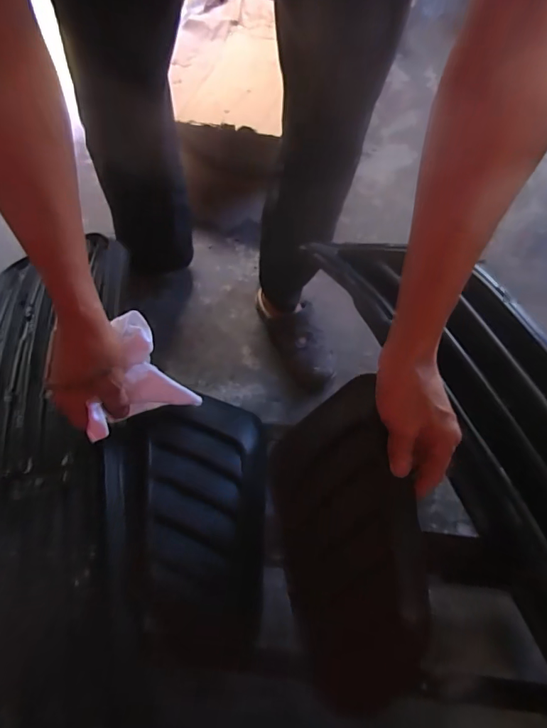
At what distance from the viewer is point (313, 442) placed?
47.1 cm

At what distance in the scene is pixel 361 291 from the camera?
1.792 feet

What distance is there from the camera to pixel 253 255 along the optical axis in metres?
1.07

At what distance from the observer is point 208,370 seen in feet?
3.18

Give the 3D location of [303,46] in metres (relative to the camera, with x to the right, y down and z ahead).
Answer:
(0.038, -0.401, 0.555)

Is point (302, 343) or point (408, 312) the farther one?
point (302, 343)

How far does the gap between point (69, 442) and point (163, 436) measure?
0.11 m

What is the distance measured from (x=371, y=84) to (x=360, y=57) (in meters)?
0.03

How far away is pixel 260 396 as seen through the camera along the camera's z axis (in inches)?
37.29

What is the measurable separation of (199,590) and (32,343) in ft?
1.21

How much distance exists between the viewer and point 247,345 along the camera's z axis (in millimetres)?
1001

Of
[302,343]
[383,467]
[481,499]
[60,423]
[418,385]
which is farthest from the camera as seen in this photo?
[302,343]

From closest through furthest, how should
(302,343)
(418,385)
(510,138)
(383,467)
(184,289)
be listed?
(510,138), (418,385), (383,467), (302,343), (184,289)

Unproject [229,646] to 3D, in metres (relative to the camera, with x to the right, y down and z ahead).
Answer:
(-0.044, 0.279, 0.435)

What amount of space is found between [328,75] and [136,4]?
0.812 ft

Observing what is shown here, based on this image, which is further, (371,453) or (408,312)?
(371,453)

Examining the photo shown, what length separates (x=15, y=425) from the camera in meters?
0.52

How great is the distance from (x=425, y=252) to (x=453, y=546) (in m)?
0.38

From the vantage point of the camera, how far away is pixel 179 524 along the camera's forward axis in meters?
0.49

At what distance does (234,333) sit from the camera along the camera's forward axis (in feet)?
3.33

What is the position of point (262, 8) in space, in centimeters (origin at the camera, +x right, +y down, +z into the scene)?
(-2.9, -93.5, 115.4)

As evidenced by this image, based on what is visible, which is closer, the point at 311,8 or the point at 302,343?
the point at 311,8

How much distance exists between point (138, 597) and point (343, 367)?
0.62 meters
